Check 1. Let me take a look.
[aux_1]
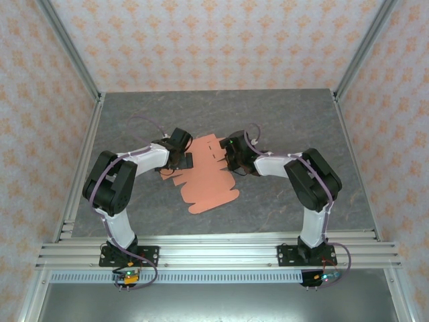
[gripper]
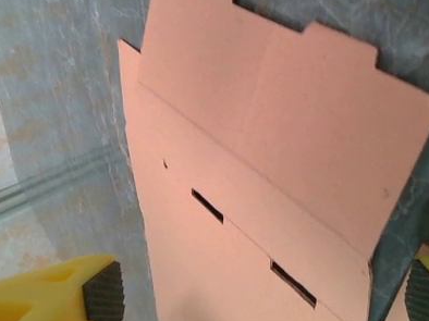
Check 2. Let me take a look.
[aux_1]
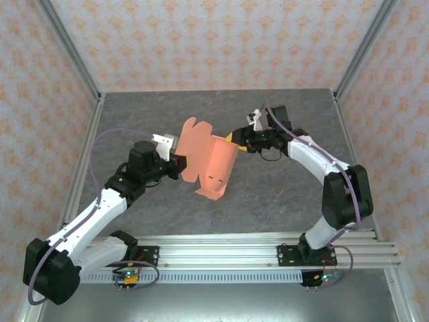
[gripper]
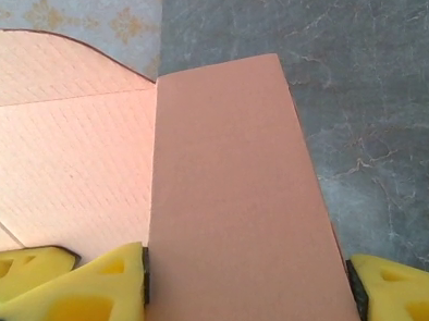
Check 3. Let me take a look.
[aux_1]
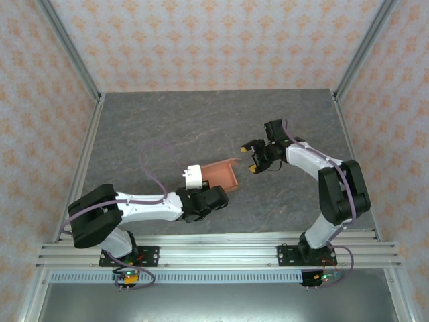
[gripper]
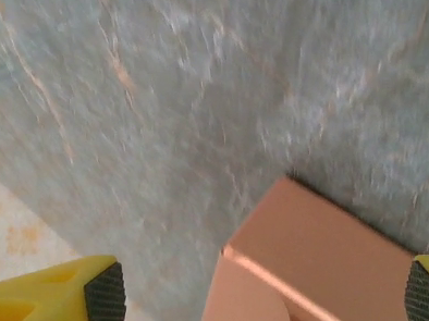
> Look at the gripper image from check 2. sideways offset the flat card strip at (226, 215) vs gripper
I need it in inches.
Estimate: 0.3 inches left.
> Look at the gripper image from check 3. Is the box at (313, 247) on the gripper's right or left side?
From what I can see, right.
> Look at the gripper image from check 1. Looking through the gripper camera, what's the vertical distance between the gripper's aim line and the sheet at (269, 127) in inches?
Should be 0.6 inches up.
